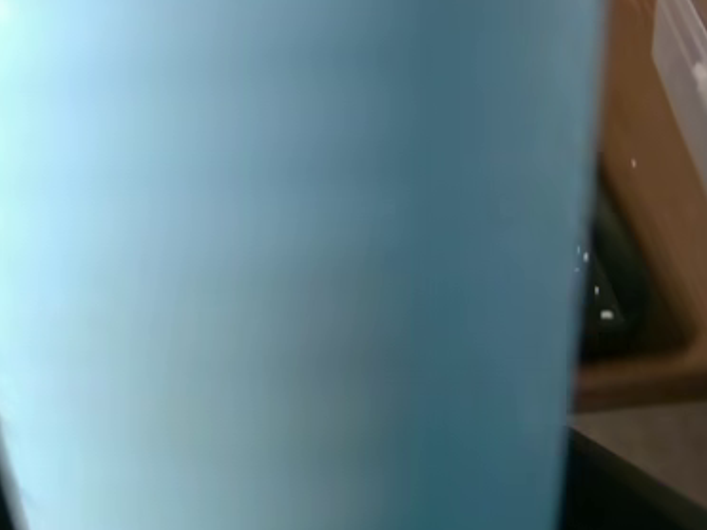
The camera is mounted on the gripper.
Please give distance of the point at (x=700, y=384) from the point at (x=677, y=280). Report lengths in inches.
2.9 inches

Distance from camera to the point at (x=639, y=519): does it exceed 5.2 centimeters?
yes

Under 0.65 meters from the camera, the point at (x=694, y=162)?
yes

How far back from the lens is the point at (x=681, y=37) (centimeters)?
46.8 centimeters

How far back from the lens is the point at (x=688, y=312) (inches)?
16.1 inches

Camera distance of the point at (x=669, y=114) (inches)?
20.4 inches

